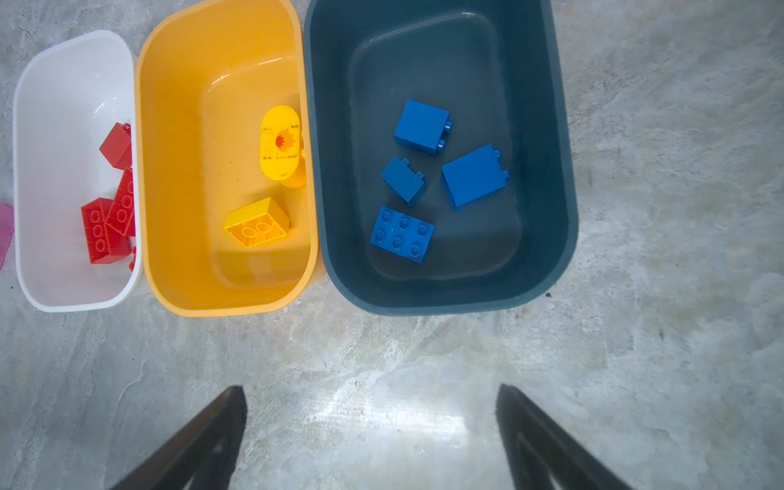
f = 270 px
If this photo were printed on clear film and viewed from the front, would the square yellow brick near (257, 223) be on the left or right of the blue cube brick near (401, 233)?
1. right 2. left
2. left
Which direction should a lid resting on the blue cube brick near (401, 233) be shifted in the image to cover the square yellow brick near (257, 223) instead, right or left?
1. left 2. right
1. left
